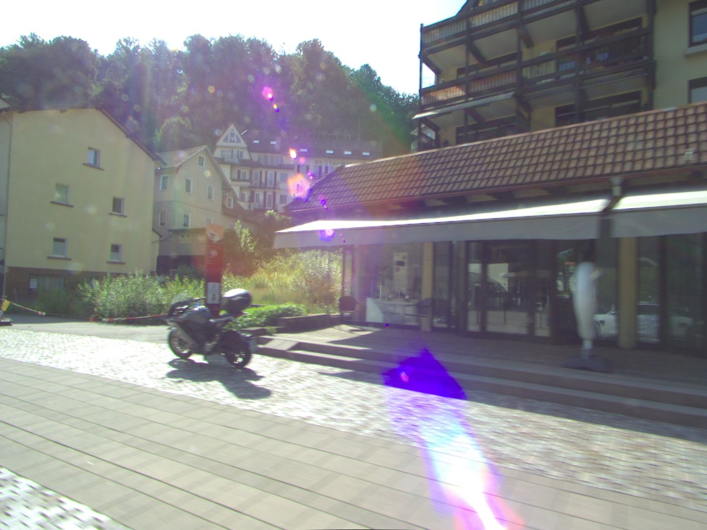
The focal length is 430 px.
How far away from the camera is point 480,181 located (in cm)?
903

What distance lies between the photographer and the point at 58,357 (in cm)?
832

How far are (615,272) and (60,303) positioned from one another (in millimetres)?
23909

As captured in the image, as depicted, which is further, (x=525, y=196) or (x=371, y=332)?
(x=371, y=332)

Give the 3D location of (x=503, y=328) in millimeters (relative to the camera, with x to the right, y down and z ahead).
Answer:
(4689, 1908, 13494)

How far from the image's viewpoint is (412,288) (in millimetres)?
12813

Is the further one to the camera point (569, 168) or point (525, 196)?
point (525, 196)

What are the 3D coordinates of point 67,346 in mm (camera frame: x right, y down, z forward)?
(-6350, 1757, 9683)

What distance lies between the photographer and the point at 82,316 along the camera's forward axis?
2051 cm

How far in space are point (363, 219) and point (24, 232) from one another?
2908cm

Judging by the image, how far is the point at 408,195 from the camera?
9.77 meters

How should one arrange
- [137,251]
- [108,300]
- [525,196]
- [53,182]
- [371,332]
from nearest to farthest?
1. [525,196]
2. [371,332]
3. [108,300]
4. [53,182]
5. [137,251]

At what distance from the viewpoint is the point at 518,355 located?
748cm

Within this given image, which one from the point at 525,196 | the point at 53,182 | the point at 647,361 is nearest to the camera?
the point at 647,361

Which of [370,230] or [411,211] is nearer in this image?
[370,230]

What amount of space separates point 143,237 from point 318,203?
102ft

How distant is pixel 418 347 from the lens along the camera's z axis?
822 centimetres

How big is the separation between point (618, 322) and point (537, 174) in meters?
3.42

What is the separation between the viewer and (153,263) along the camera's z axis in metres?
39.8

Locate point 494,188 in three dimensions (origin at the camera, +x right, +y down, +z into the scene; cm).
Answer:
(284, -147, 870)

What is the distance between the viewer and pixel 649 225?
578 cm

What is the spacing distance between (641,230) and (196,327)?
6.98 m

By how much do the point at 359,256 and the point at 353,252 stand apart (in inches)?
8.4
